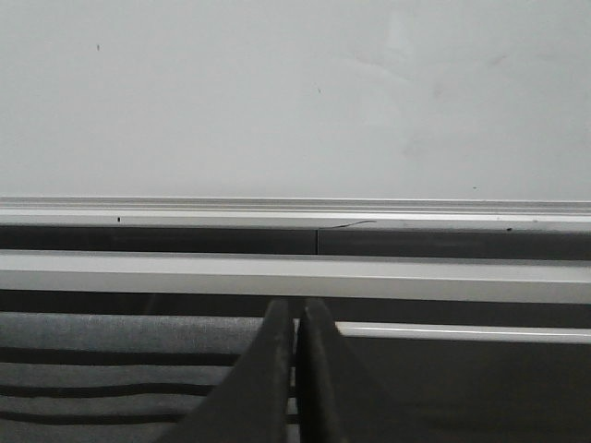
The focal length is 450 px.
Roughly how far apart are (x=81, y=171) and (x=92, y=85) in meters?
0.05

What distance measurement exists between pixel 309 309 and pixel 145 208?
0.19 metres

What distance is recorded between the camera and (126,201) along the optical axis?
0.870ft

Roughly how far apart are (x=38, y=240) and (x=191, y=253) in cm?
9.7

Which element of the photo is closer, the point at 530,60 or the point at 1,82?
the point at 530,60

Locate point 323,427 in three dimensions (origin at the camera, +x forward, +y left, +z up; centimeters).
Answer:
(6.3, -0.4, -3.1)

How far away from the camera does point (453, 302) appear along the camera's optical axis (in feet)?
1.00

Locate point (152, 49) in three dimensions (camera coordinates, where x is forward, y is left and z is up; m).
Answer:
(0.214, 0.067, 0.072)

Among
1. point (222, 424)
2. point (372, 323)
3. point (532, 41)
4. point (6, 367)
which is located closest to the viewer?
point (222, 424)

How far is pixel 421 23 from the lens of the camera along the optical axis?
20.0 cm

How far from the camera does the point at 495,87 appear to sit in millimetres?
214

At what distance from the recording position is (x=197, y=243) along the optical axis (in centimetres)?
28.7

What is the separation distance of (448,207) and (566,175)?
0.197ft

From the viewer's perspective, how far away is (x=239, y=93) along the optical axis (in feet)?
0.73

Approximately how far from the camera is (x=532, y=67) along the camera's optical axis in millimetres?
208

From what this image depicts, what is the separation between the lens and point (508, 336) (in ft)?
1.03

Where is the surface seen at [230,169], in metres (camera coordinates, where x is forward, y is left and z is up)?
(0.249, 0.036, 0.019)

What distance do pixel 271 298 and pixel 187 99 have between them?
0.15m

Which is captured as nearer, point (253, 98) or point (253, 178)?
point (253, 98)

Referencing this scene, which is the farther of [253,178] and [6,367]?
[6,367]

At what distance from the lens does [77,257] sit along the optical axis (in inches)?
11.83

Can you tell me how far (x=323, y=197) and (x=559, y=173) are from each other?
0.403ft

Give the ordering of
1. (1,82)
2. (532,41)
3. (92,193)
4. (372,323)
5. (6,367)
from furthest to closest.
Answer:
(6,367) → (372,323) → (92,193) → (1,82) → (532,41)
